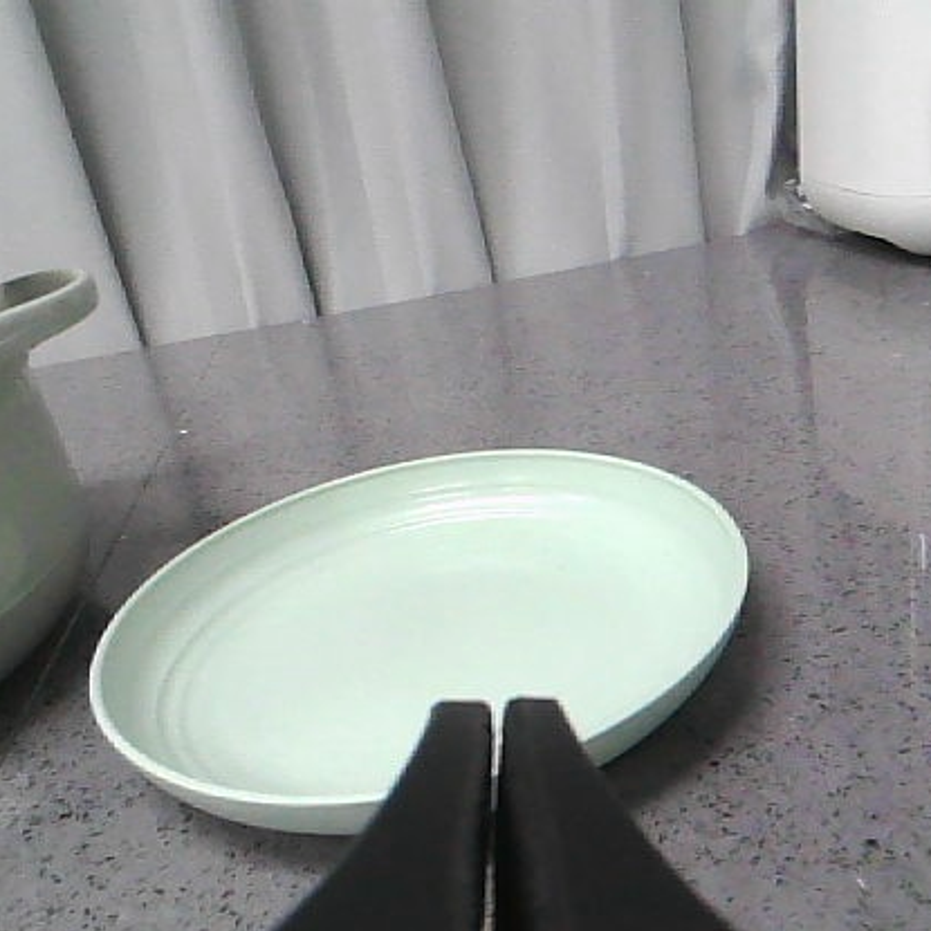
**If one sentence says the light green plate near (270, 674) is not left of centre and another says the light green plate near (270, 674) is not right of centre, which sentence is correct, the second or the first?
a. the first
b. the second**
b

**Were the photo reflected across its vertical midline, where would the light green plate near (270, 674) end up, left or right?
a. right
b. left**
a

